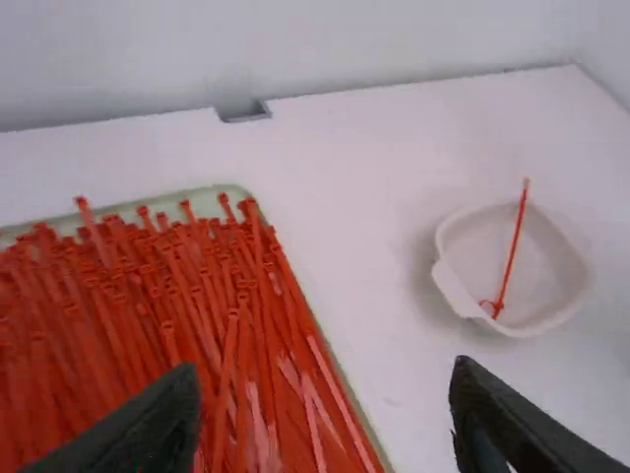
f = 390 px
From the viewpoint of this photo, the spot at pixel (262,333) is 312 millimeters away.
Of the small grey bracket at (242,112) and the spot at pixel (536,389), nearest the camera position is the spot at pixel (536,389).
The camera sees the white bowl at (557,265) at a depth of 458 millimeters.
